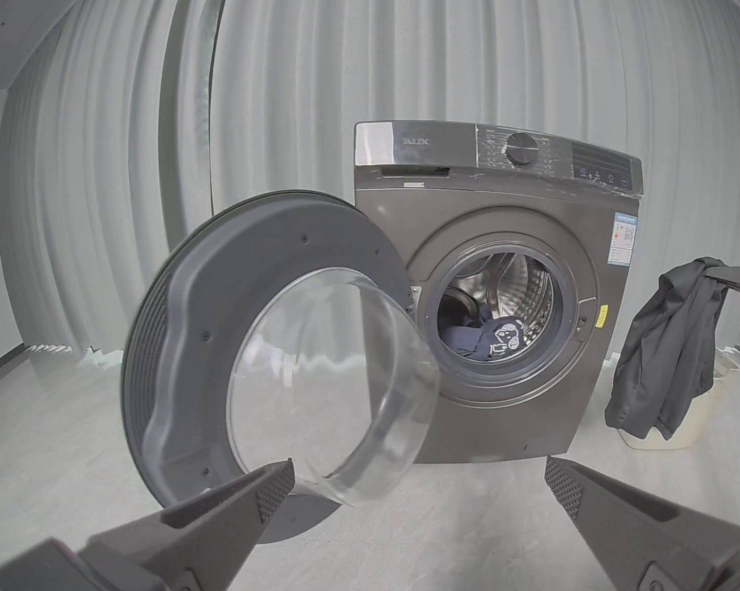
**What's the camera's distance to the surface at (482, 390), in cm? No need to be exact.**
57

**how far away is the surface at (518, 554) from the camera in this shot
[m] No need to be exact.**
0.37

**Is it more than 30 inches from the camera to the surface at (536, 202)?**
no

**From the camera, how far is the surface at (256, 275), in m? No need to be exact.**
0.23

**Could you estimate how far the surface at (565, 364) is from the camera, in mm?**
521

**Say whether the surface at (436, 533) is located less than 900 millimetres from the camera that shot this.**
yes

